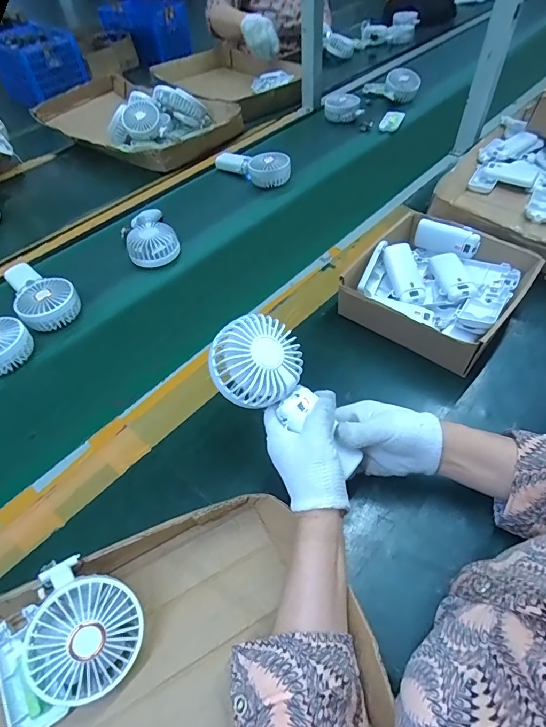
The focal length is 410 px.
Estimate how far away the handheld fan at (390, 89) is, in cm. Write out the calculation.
Edges: (363, 86), (420, 86)
Physical span: about 15.7 cm
Apparent span = 420 - 363 = 57 px
Distance = focal length * physical span / apparent span = 410 * 15.7 / 57 = 112.9 cm
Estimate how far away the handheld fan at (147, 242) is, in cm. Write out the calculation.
Edges: (139, 213), (165, 265)
Physical span: about 10.6 cm
Apparent span = sqrt((165 - 139)^2 + (265 - 213)^2) = 58 px
Distance = focal length * physical span / apparent span = 410 * 10.6 / 58 = 74.9 cm
